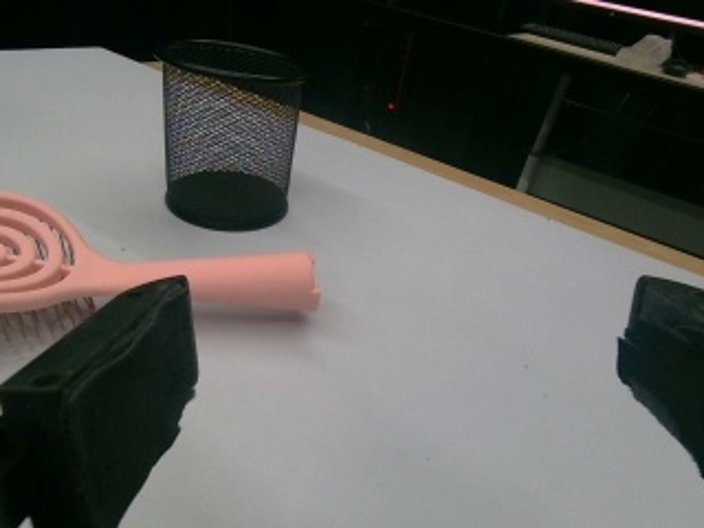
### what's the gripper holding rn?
nothing, jaws are empty

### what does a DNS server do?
It translates domain names into IP addresses.

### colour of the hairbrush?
pink

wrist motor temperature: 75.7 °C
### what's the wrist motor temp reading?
The wrist motor temperature reads 75.7 °C.

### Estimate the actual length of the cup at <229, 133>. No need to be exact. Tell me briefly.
Roughly 5 inches at its longest.

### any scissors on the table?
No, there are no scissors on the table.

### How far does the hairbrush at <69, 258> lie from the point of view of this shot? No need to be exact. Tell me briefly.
8 inches, roughly.

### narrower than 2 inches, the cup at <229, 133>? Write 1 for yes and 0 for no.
0

